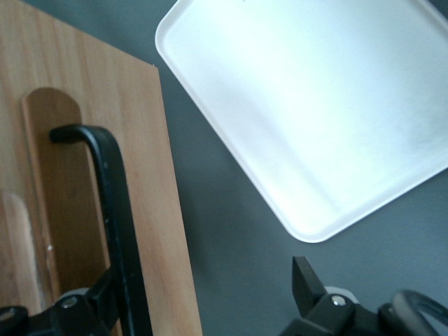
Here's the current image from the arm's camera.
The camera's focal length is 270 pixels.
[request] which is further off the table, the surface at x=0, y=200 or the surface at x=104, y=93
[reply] the surface at x=0, y=200
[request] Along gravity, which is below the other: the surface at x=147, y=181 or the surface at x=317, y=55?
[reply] the surface at x=317, y=55
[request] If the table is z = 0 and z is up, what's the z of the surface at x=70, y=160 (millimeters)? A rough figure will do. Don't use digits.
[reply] two hundred fifty-two millimetres
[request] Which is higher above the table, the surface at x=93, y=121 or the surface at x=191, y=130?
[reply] the surface at x=93, y=121
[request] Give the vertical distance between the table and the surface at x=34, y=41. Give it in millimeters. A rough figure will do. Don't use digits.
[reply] two hundred fifty-three millimetres
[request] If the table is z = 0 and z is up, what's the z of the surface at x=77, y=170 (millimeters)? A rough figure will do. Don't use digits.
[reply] two hundred forty-nine millimetres
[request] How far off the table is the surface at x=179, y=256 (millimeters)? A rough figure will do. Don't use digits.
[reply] one hundred sixty-nine millimetres
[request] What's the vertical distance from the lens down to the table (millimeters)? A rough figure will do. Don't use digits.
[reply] three hundred fifty-five millimetres
